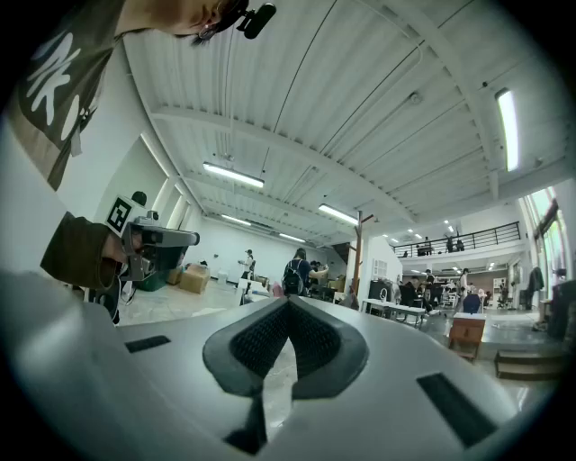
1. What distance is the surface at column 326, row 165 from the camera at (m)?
1.886m.
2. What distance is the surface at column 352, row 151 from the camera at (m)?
1.693m.
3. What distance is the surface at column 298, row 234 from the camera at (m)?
5.115m.
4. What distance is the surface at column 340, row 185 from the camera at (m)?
2.454m.
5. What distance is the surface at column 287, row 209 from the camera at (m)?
3.705m.
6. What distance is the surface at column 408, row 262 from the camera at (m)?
4.731m.
